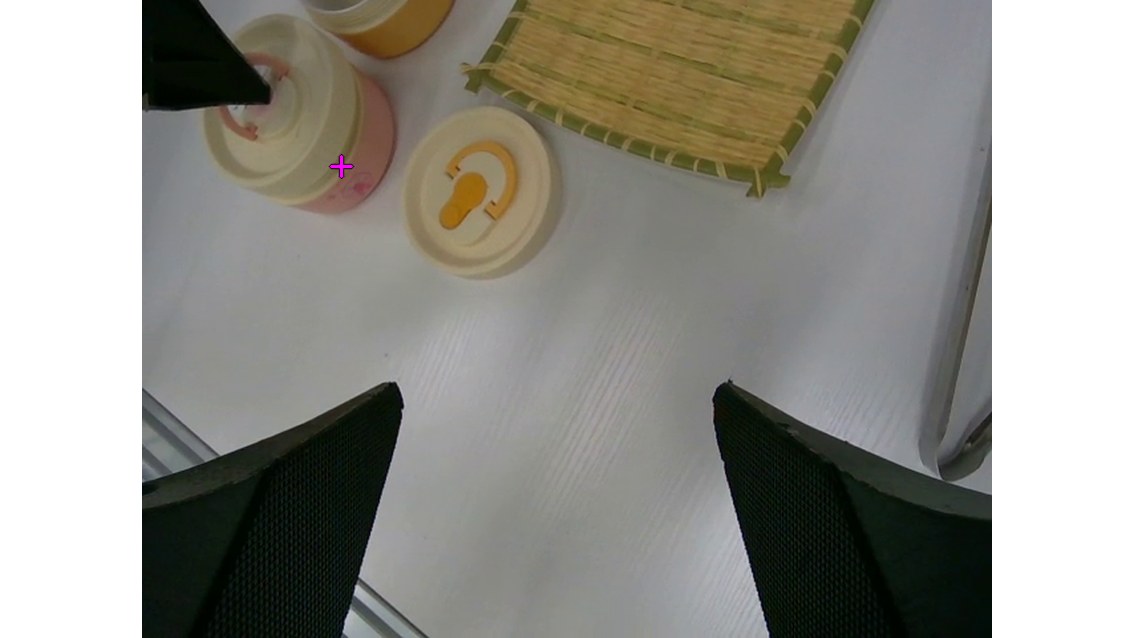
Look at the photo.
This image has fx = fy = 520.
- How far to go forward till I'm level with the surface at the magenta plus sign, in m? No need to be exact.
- 0.23 m.
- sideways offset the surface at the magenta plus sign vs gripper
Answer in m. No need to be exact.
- 0.15 m left.
